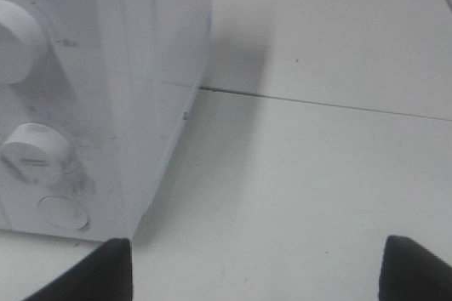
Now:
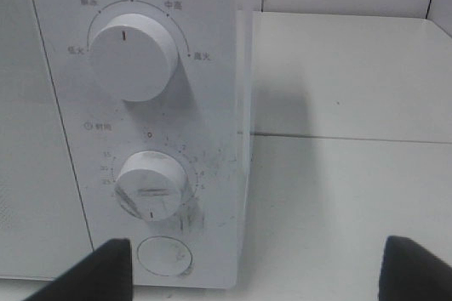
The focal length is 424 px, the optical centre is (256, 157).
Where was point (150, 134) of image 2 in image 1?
[33, 108]
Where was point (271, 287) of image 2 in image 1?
[172, 244]
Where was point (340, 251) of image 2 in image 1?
[247, 215]
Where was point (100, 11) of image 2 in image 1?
out of view
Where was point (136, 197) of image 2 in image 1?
[20, 165]
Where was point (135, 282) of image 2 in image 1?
[42, 230]
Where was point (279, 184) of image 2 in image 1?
[211, 143]
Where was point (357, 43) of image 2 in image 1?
out of view
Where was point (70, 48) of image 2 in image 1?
out of view
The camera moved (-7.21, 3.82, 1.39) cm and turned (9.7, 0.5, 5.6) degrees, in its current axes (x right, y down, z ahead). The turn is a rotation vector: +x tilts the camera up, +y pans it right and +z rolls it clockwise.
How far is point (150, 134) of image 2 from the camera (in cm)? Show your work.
Same point in image 1: (33, 108)
Lens distortion: small
Corrected for the turn = (33, 108) rotated by (-9.7, -0.5, -5.6) degrees = (28, 202)
Shift in x = 28 - 150 = -122 px
Pixels from centre = 28 - 256 = -228 px
Depth = (focal length × move right - pixels from centre × move ahead) / shift = (424 × (-7.21) - (-228) × 1.39) / (-122) = (-3057.04 - (-316.92)) / (-122) = -2740.12 / (-122) = 22.5 cm
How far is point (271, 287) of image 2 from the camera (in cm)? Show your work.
Same point in image 1: (172, 244)
Lens distortion: small
Corrected for the turn = (172, 244) rotated by (-9.7, -0.5, -5.6) degrees = (177, 331)
Shift in x = 177 - 271 = -94 px
Pixels from centre = 177 - 256 = -79 px
Depth = (focal length × move right - pixels from centre × move ahead) / shift = (424 × (-7.21) - (-79) × 1.39) / (-94) = (-3057.04 - (-109.81)) / (-94) = -2947.23 / (-94) = 31.4 cm
